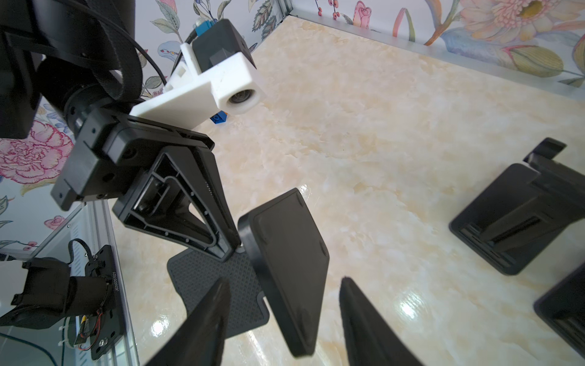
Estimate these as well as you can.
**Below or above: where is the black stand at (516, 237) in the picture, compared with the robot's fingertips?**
The black stand at (516, 237) appears above the robot's fingertips in the picture.

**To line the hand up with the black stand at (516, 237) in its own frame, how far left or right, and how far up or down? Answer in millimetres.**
Move 224mm to the right and 51mm down.

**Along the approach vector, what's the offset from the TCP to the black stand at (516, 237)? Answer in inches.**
The black stand at (516, 237) is 3.6in ahead.

